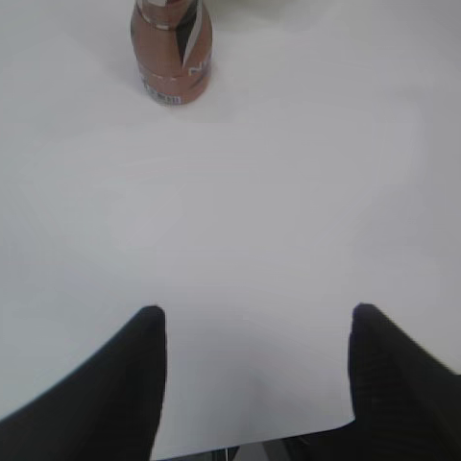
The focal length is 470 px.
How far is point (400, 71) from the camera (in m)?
0.427
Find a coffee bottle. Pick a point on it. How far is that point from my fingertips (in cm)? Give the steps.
Where the fingertips would meet: at (258, 339), depth ≈ 12.0 cm
Coffee bottle: at (170, 29), depth ≈ 29.8 cm
Ahead = object depth - fingertip depth = 29.8 - 12.0 = 17.8 cm
Right of the fingertips ≈ -5.2 cm
Down from the fingertips ≈ -14.8 cm
Straight-line distance = sqrt(ahead^2 + right^2 + down^2) = sqrt(17.8^2 + (-5.2)^2 + (-14.8)^2) = 23.7 cm
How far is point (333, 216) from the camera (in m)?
0.395
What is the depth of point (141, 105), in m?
0.393
